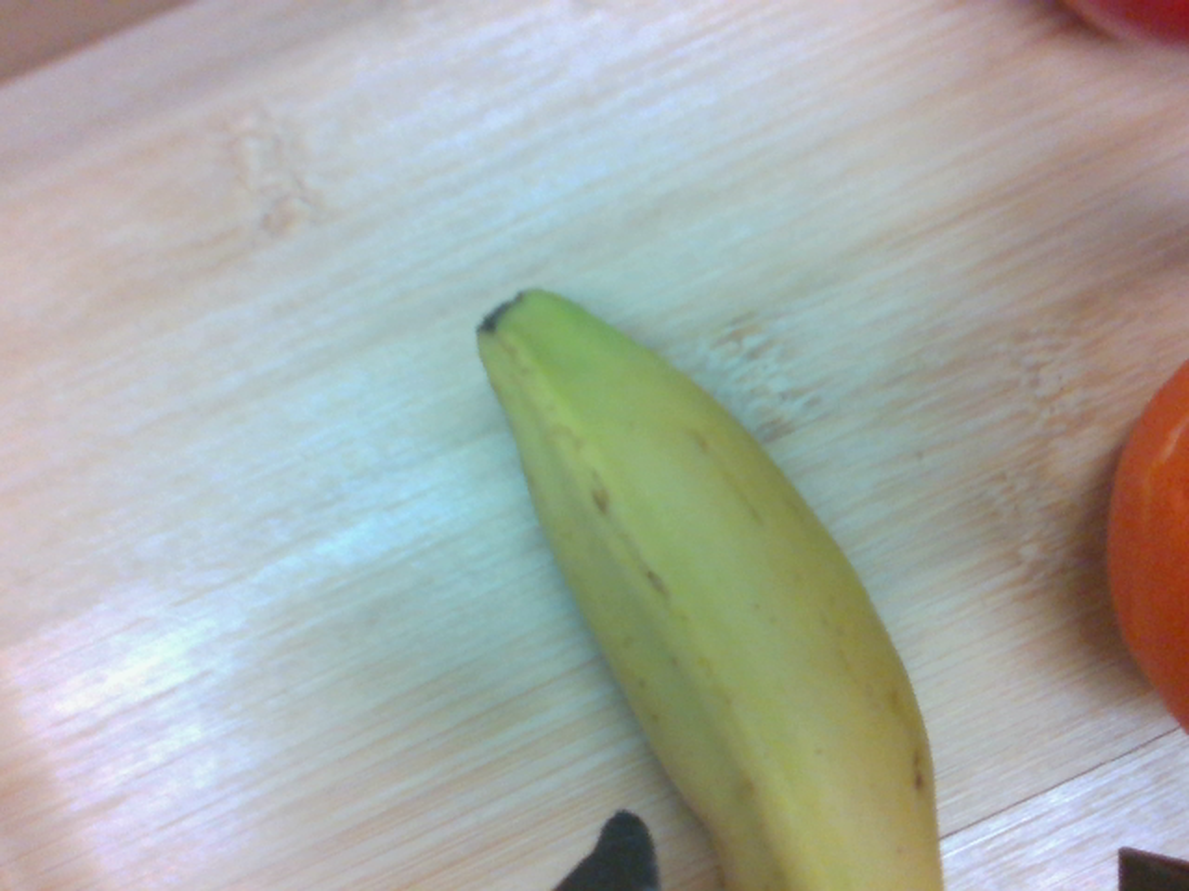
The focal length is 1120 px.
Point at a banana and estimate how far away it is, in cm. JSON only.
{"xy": [745, 641], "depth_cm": 13.0}
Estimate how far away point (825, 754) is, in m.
0.128
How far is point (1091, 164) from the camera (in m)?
0.177
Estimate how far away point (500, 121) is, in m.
0.170
